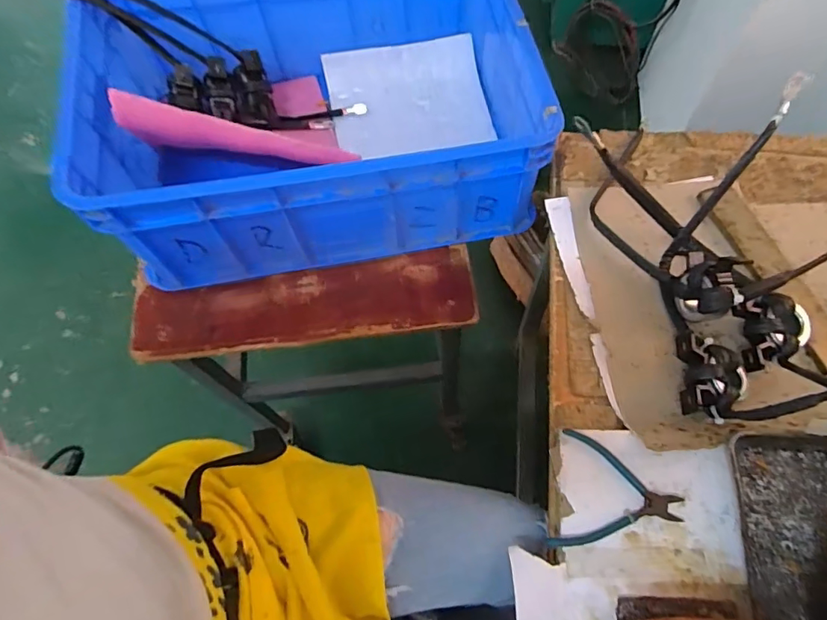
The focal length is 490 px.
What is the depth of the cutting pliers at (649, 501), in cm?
52.2
